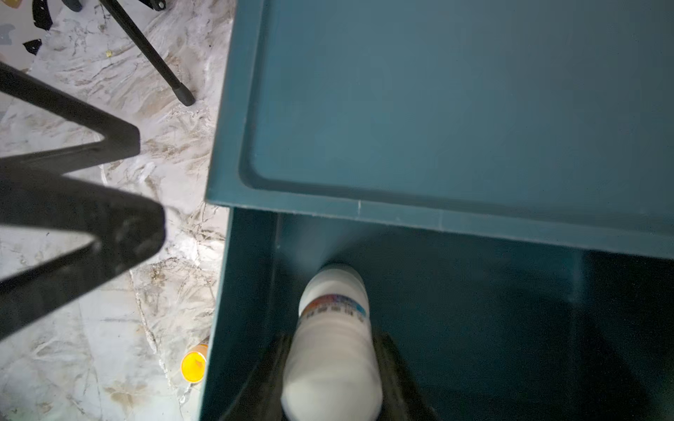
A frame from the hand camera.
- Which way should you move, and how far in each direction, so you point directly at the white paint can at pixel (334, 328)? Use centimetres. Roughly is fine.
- Right 0 cm / up 2 cm
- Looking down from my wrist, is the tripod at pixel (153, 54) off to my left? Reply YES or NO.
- YES
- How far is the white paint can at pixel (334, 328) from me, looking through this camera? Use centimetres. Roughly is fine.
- Approx. 8 cm
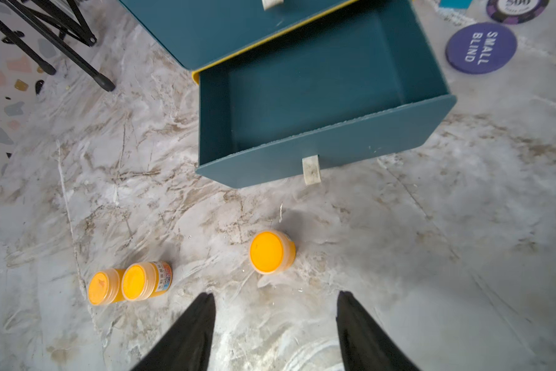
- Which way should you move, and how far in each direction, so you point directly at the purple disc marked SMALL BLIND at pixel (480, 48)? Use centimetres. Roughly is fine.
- Right 18 cm / up 10 cm
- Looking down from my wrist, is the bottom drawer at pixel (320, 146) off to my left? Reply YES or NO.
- NO
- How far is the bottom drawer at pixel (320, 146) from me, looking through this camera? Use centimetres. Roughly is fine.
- Approx. 16 cm
